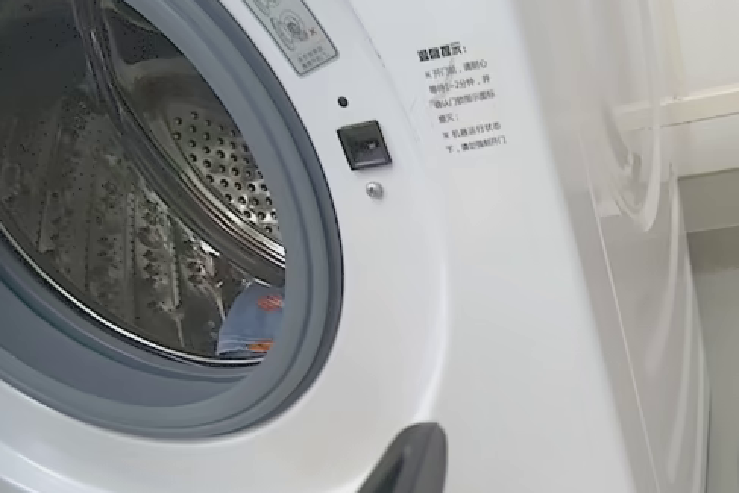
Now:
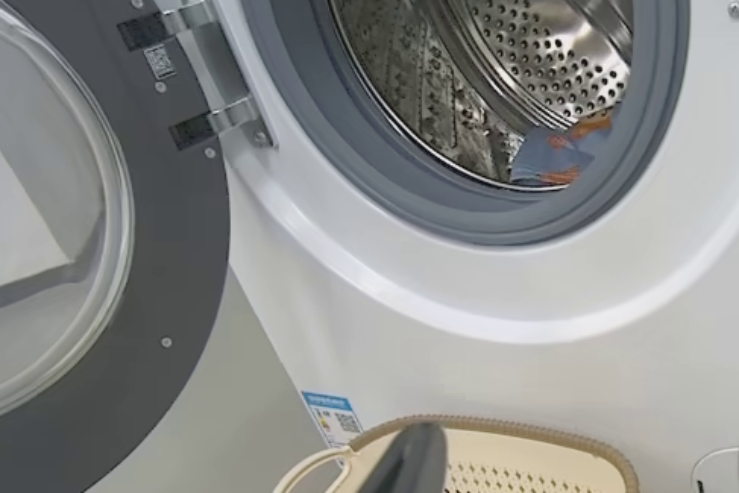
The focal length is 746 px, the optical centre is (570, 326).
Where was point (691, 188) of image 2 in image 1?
[379, 365]
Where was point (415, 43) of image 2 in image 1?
[122, 200]
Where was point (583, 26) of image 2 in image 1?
hidden
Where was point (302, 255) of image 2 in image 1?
out of view
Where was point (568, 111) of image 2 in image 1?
hidden
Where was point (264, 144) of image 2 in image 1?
out of view
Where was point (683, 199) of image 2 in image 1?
[374, 376]
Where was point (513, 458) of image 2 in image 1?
out of view
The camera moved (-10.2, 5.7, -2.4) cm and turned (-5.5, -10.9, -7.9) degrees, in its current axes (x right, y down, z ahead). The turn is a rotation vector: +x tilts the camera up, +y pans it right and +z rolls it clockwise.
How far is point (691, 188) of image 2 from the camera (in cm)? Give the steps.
Same point in image 1: (379, 365)
Lens distortion: small
Corrected for the turn = (379, 365) rotated by (5.5, 10.9, 7.9) degrees = (526, 277)
Parallax in x = 526 - 691 = -165 px
Pixels from centre = 526 - 570 = -44 px
Depth = (focal length · move right - pixels from centre · move ahead) / parallax = (746 · (-10.2) - (-44) · (-2.4)) / (-165) = (-7609.2 - 105.6) / (-165) = -7714.8 / (-165) = 46.8 cm
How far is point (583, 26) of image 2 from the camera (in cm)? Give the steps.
Same point in image 1: hidden, so can't triangulate
Estimated depth ≈ 74.3 cm
